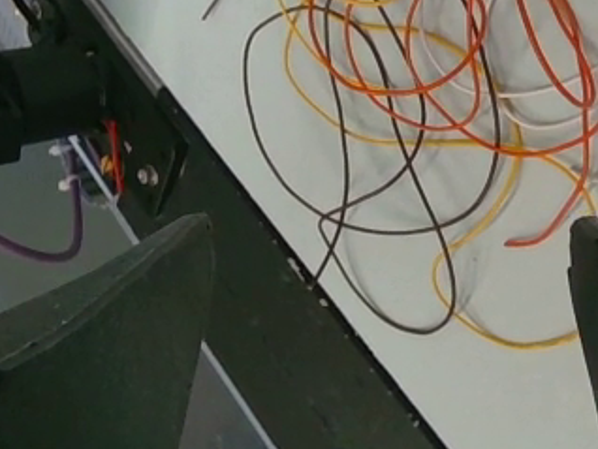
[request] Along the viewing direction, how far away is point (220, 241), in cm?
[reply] approximately 46.2 centimeters
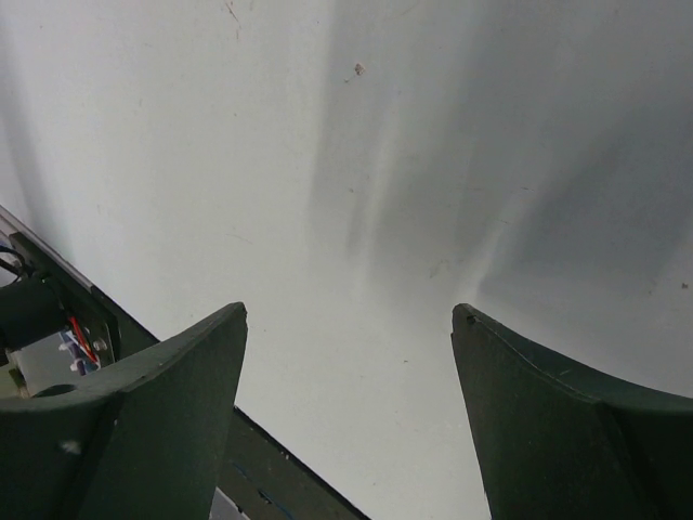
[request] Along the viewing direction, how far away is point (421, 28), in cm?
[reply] approximately 13.8 centimeters
